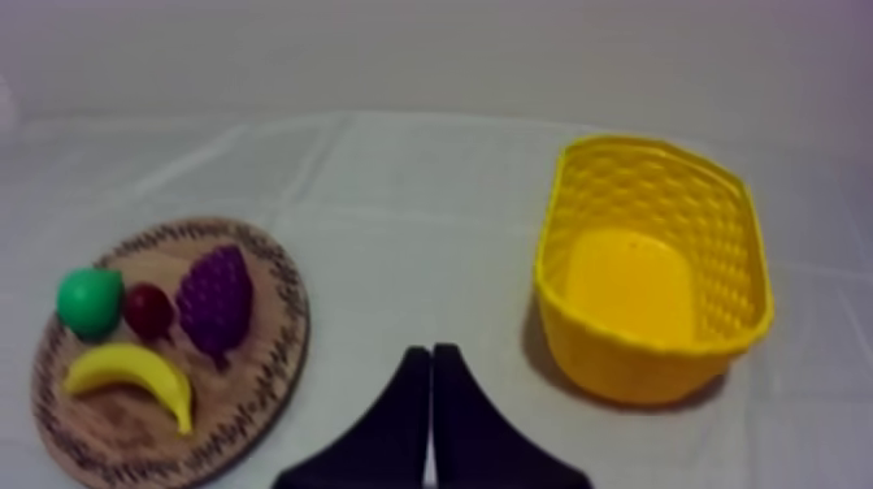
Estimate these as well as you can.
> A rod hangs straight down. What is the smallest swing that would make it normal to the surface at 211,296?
12°
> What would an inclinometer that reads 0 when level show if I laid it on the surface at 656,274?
0°
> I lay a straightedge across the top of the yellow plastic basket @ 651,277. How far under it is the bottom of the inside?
10.5cm
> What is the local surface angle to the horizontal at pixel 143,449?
11°
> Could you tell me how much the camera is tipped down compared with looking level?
47°
